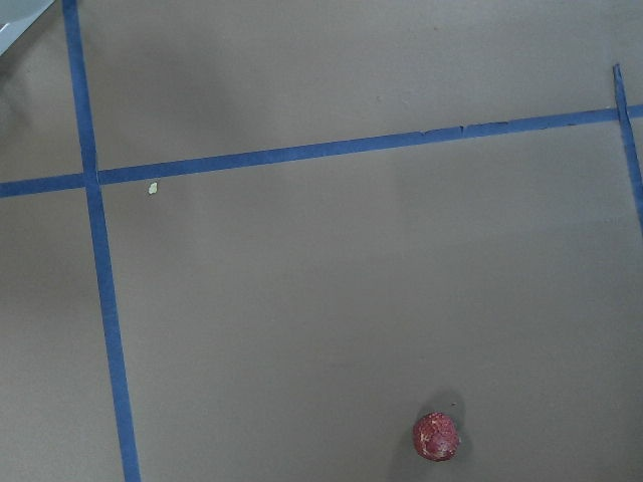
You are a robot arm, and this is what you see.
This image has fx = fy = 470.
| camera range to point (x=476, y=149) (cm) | 34.8 |
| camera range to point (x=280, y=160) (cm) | 32.9 |
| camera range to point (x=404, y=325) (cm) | 33.2 |
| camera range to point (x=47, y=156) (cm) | 31.0 |
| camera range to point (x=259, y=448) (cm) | 31.4 |
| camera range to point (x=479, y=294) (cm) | 34.1 |
